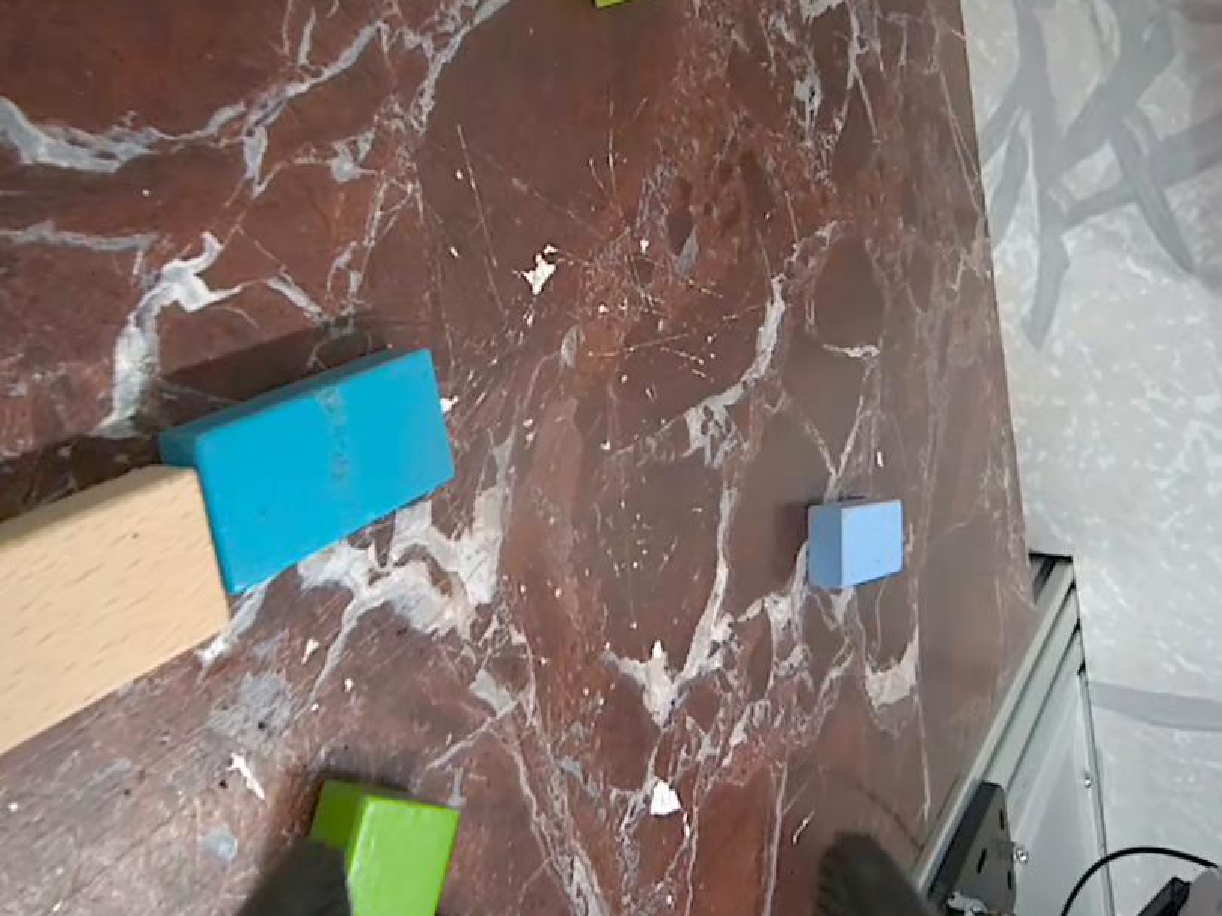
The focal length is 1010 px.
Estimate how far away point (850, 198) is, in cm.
44.6
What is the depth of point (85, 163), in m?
0.183
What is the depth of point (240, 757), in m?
0.202
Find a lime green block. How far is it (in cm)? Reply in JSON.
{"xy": [395, 836], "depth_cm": 21.3}
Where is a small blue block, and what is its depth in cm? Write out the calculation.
Pixel: (324, 454)
Edges: (287, 388), (356, 527)
Size in the image = sqrt((356 - 287)^2 + (527 - 388)^2) = 155 px
Physical size: about 3.1 cm
Depth = focal length * physical size / size in the image = 1010 * 3.1 / 155 = 20.2 cm
